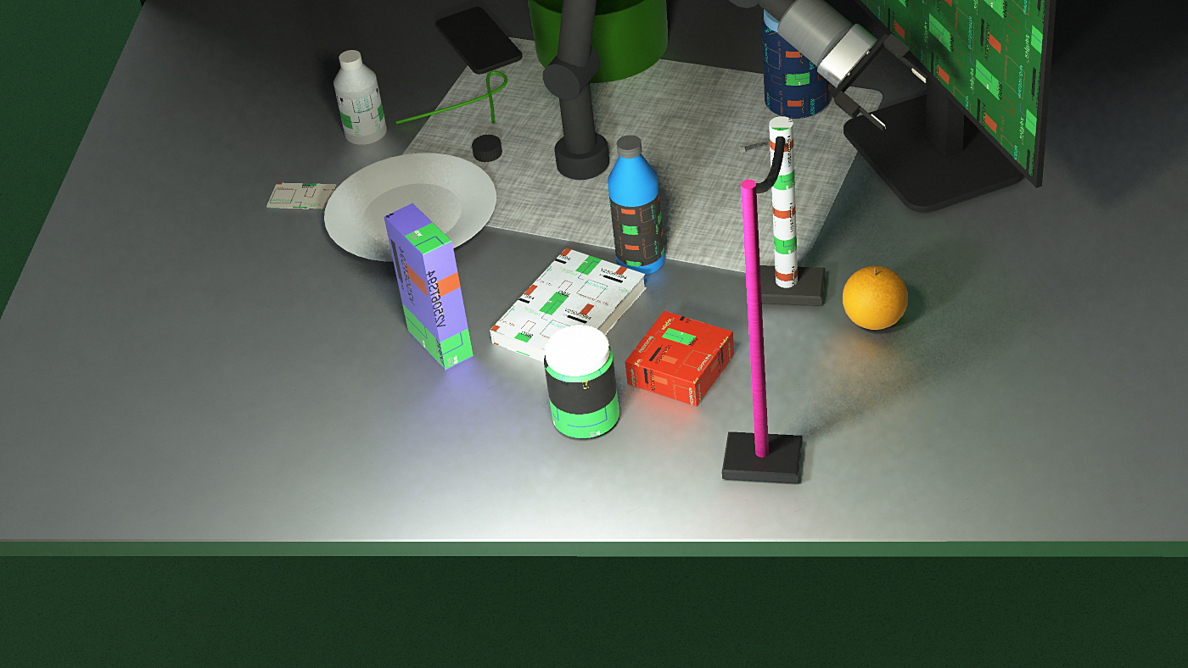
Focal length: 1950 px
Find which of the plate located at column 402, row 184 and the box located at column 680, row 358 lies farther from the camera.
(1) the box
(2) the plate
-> (2)
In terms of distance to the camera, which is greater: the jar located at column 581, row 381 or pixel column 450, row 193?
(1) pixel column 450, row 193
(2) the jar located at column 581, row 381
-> (1)
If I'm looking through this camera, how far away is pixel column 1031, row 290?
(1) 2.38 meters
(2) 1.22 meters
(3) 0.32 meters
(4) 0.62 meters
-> (1)
